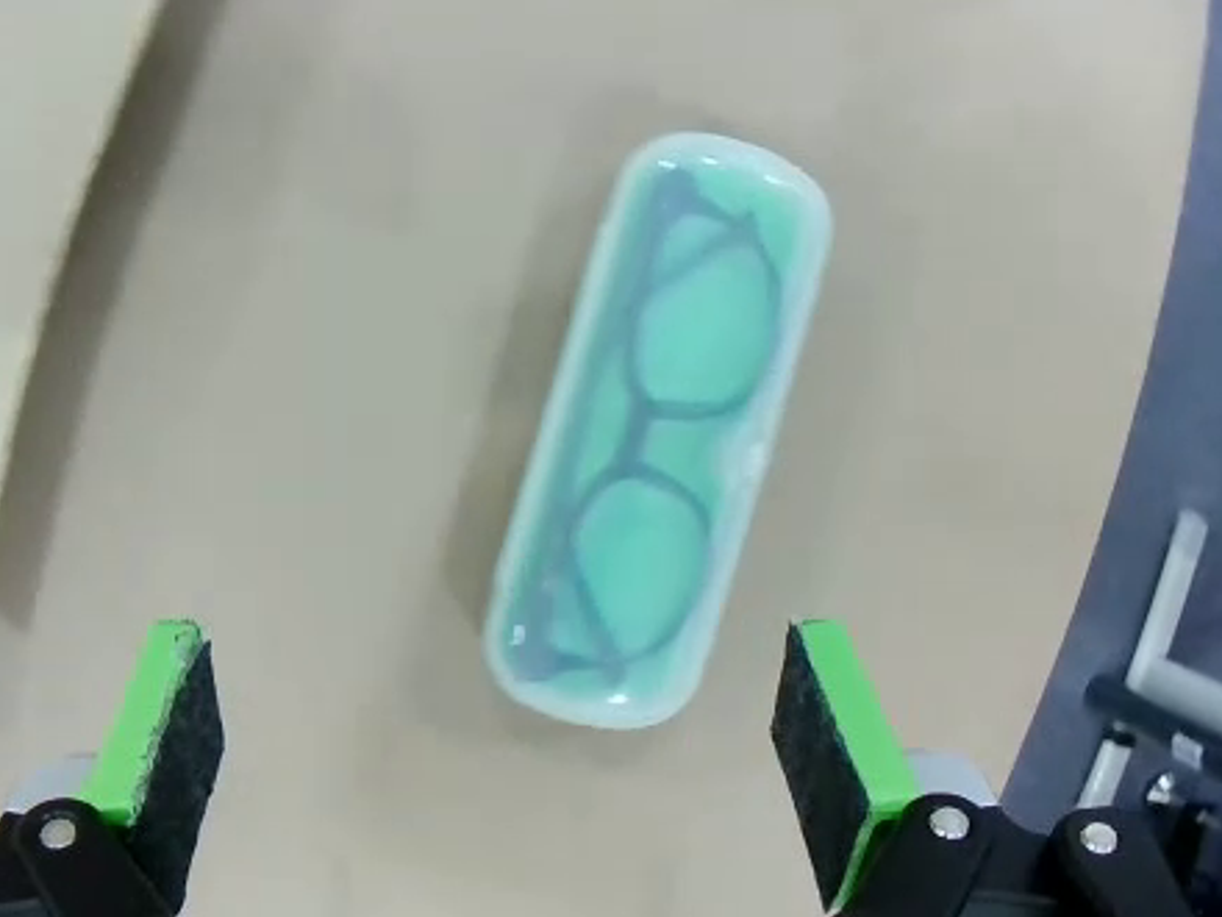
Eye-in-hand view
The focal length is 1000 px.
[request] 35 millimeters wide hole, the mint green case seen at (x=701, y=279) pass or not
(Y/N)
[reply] N
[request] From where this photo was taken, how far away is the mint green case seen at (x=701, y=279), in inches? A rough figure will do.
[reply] 10 inches
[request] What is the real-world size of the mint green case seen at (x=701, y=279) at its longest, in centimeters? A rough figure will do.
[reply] 16 centimeters
